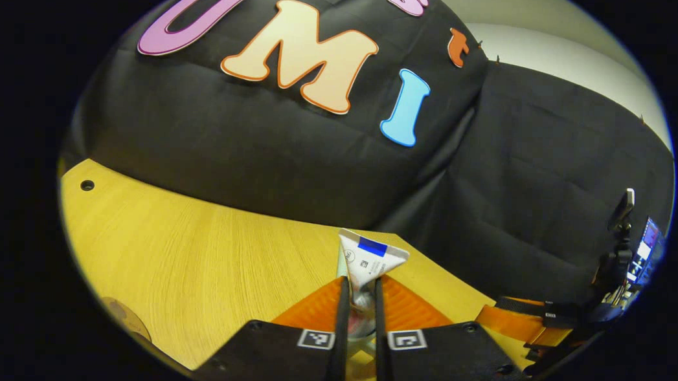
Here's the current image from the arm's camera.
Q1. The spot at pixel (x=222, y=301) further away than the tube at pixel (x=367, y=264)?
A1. yep

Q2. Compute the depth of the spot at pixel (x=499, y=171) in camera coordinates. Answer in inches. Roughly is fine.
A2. 23

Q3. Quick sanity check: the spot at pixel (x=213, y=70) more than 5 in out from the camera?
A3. yep

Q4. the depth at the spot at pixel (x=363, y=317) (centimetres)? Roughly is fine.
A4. 12

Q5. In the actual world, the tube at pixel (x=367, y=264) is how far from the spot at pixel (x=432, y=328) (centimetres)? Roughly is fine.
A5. 8

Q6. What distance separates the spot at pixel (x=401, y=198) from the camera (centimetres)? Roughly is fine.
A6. 69

